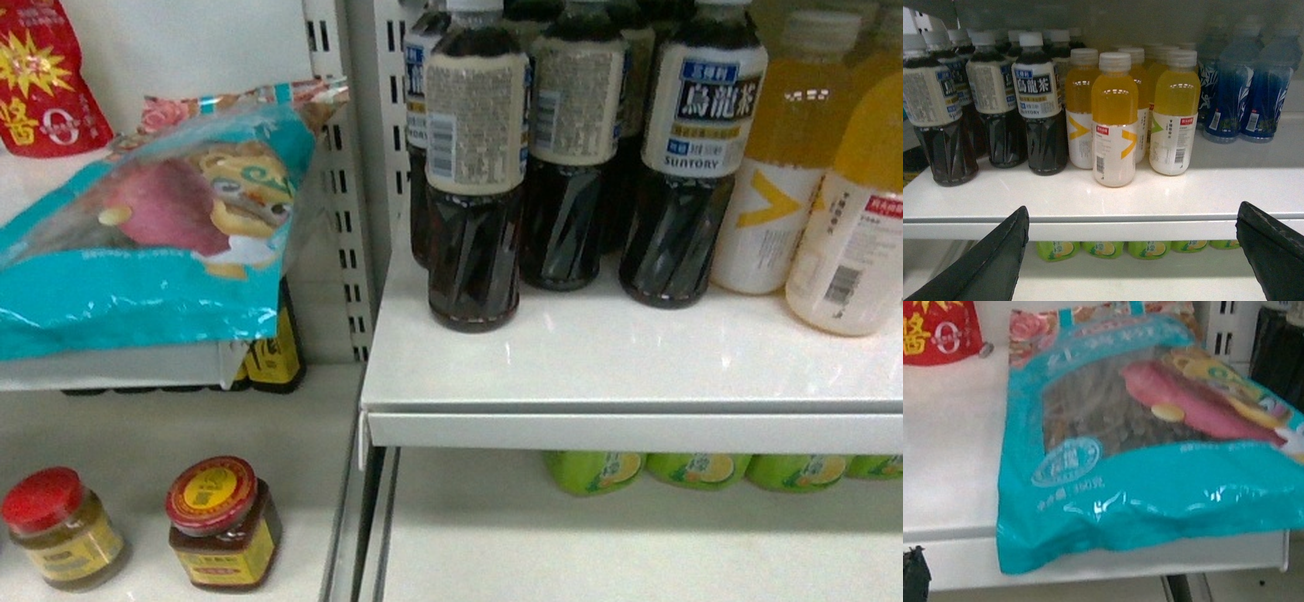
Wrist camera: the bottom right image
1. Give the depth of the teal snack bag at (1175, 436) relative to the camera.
28.6 cm
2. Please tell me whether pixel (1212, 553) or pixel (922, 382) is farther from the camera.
pixel (922, 382)
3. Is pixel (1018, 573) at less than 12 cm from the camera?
no
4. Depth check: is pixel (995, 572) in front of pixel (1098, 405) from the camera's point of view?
yes
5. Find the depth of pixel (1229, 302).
59.3 cm
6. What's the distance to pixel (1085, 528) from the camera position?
25.3 cm
